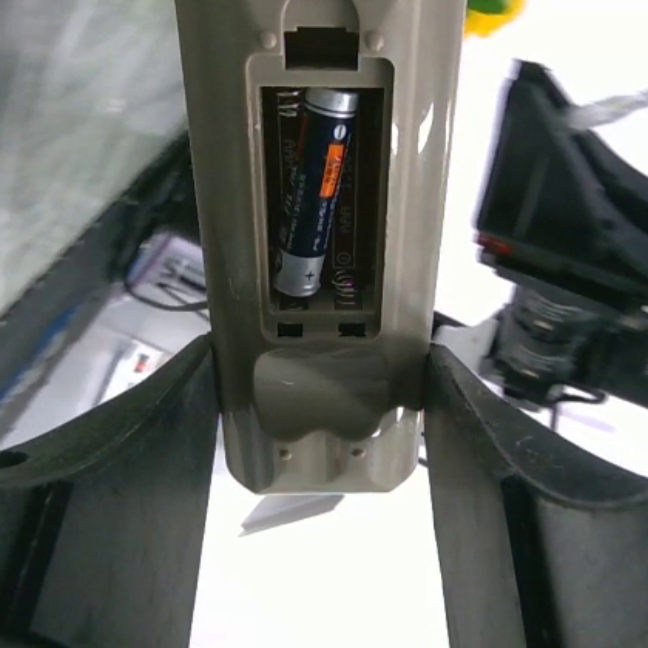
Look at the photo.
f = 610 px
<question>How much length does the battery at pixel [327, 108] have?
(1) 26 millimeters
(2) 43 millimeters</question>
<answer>2</answer>
